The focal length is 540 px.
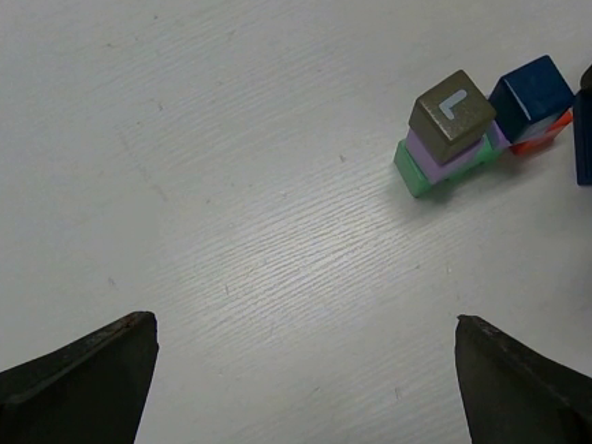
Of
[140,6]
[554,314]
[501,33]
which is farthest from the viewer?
[140,6]

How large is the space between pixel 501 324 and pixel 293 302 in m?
0.128

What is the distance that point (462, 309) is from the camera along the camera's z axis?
0.322 m

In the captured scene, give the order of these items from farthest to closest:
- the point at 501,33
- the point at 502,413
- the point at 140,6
the point at 140,6 > the point at 501,33 > the point at 502,413

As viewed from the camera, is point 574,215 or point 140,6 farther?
point 140,6

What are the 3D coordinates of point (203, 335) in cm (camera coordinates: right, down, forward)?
(-5.7, 7.0, 33.0)

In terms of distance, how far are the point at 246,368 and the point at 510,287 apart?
17.0 cm

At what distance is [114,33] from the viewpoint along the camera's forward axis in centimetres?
38.6

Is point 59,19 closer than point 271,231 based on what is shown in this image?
No

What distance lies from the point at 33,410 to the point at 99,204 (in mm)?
285

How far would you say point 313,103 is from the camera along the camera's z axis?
36.2 cm

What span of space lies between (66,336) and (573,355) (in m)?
0.313

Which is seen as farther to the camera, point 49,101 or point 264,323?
point 49,101

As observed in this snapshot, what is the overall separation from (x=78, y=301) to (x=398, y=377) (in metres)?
0.205

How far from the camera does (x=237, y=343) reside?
0.328 meters

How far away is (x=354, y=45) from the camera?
14.57 inches

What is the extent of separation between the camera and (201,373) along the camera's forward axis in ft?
1.066

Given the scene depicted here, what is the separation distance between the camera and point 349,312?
0.327 meters

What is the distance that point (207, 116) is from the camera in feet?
1.199

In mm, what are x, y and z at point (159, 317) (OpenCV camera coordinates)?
(-85, 60, 335)

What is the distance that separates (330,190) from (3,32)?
0.839ft

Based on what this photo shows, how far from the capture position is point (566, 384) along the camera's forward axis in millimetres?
89

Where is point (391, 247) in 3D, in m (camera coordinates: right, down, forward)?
(0.060, 0.017, 0.335)
